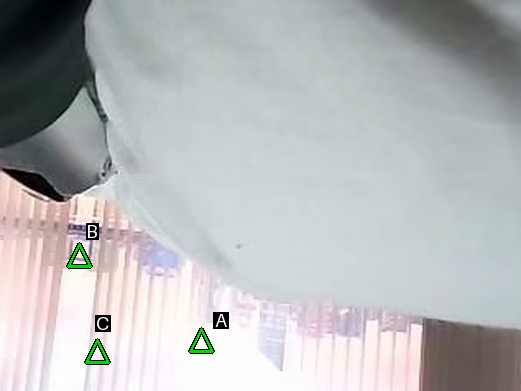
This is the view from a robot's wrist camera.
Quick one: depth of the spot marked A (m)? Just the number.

1.7

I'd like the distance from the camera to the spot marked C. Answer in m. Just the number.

1.7

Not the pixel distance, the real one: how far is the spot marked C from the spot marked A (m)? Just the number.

0.3

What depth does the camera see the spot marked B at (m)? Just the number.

1.7

